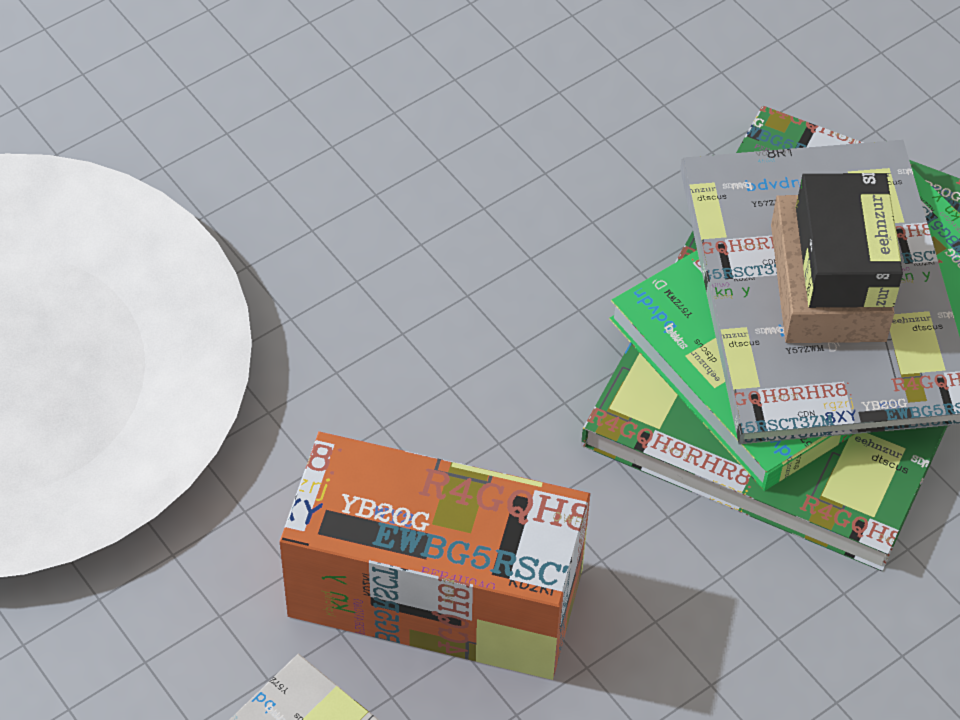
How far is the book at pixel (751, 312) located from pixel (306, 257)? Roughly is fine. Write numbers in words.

Twenty-four centimetres

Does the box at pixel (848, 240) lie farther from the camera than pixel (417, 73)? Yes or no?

No

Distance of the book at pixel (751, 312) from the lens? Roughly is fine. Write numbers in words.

One hundred seventeen centimetres

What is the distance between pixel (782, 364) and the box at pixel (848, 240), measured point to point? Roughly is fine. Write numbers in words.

Seven centimetres

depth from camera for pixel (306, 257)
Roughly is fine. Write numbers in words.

One hundred twenty-four centimetres

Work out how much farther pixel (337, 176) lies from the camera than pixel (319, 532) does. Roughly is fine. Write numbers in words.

Twenty-one centimetres

